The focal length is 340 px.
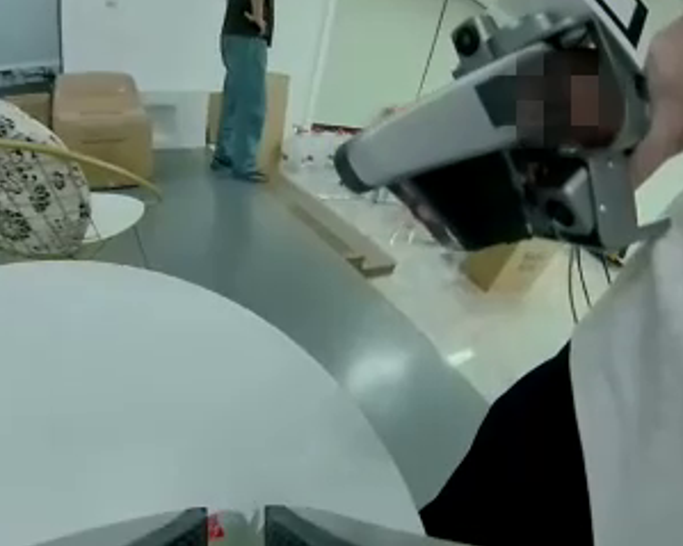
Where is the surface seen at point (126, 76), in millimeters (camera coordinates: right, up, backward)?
(-1410, 1494, -2059)

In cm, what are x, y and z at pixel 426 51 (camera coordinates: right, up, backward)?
(116.6, 278.3, -427.5)

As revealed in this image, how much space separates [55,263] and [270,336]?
0.207 m

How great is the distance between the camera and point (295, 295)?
1.508m

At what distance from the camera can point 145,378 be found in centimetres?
18.0

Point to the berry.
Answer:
(213, 533)

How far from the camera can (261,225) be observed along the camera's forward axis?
199.0 centimetres

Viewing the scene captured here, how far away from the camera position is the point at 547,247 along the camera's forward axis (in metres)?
2.902

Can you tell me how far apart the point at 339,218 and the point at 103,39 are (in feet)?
7.664

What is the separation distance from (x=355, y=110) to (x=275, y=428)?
446.9cm

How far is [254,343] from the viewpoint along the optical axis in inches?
9.40

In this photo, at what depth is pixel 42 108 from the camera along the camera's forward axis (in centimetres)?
171.1

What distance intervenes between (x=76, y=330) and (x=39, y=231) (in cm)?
47.5

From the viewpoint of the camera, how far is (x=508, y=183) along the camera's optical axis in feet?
0.629

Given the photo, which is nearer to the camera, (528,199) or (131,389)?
(131,389)

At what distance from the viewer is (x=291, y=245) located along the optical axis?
6.154 ft

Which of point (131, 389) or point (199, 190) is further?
point (199, 190)

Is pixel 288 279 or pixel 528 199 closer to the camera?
pixel 528 199
